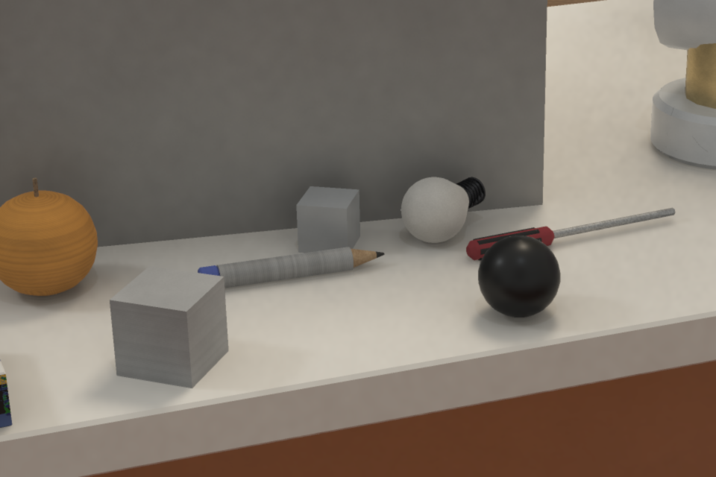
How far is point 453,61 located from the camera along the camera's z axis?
3.078ft

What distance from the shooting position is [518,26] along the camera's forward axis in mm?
937

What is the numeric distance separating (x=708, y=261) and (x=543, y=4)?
176 millimetres

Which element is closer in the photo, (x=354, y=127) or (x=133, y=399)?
(x=133, y=399)

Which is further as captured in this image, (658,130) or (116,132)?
(658,130)

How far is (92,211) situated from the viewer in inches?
36.74

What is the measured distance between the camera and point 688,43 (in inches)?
40.62

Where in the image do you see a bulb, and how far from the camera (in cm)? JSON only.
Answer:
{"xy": [439, 207], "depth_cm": 91.3}

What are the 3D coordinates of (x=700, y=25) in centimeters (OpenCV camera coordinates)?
(21.5, -13.4, 101.3)

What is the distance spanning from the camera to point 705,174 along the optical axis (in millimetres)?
1024

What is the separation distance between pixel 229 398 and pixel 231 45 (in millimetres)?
231

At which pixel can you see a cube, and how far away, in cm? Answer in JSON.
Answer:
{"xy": [328, 219], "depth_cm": 91.5}

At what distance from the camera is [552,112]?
1.141m

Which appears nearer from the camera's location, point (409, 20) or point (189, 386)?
point (189, 386)

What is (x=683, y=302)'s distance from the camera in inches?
33.66

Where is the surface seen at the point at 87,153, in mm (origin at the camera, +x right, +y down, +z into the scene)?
(-154, -48, 919)

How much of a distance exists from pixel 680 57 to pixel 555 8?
16.9 cm

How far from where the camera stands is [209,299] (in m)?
0.788

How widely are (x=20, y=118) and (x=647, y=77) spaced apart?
511 mm
